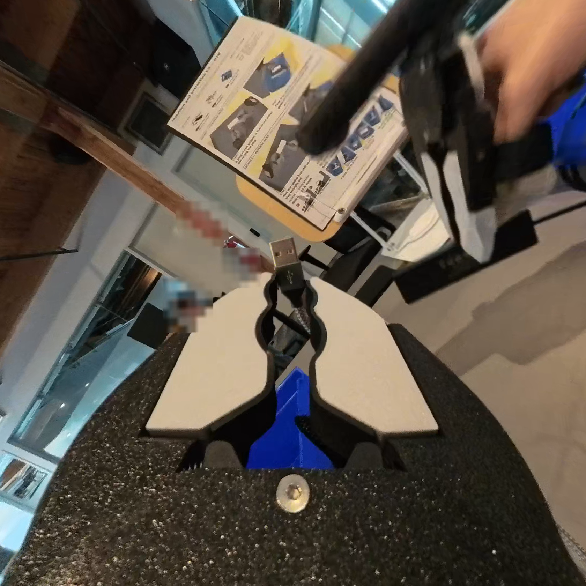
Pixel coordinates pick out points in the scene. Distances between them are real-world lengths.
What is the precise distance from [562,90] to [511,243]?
97 millimetres

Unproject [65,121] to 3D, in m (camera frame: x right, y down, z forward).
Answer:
(-1.851, -1.392, 2.326)

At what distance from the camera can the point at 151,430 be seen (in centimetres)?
6.1

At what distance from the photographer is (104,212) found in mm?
3717

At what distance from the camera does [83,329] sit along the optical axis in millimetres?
4134

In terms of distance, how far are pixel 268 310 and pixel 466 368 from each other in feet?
0.932

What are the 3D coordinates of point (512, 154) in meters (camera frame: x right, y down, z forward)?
(0.130, -0.082, 0.169)

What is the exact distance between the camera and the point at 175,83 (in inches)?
130.40

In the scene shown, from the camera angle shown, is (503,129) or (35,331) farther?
(35,331)

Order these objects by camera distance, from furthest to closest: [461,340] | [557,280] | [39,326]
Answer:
[39,326], [461,340], [557,280]

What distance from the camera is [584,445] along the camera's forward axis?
0.184 metres

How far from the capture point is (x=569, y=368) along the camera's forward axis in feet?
0.717

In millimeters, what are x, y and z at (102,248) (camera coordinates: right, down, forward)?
(-2568, -592, 3815)

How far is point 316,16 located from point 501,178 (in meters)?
6.650

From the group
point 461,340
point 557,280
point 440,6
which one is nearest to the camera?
point 440,6

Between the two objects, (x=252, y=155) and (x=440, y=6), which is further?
(x=252, y=155)

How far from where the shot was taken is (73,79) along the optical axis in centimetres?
293.3

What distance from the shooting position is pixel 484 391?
26.4cm

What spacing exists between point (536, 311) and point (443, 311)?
117 millimetres

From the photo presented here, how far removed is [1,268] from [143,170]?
9.153 ft

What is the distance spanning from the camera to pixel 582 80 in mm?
175

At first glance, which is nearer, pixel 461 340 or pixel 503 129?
pixel 503 129

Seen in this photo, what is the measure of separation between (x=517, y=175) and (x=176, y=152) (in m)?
4.152
